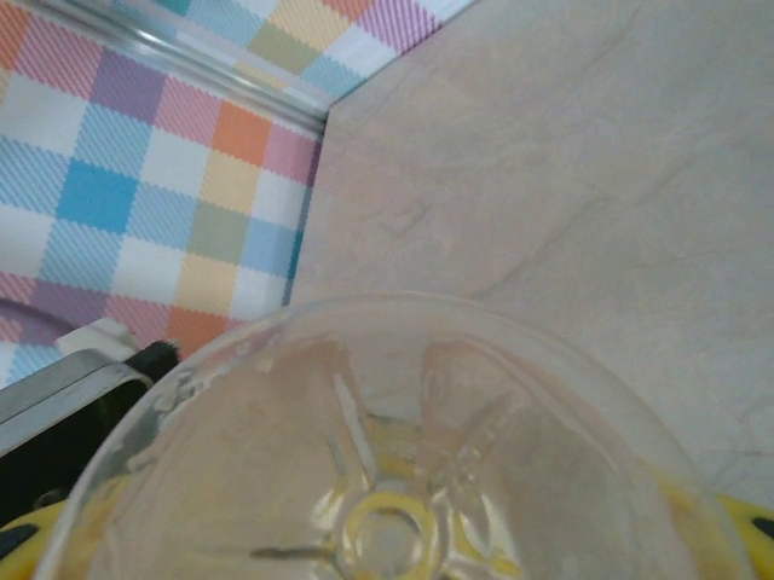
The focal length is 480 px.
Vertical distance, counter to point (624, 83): 0 millimeters
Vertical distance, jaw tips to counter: 241 millimeters
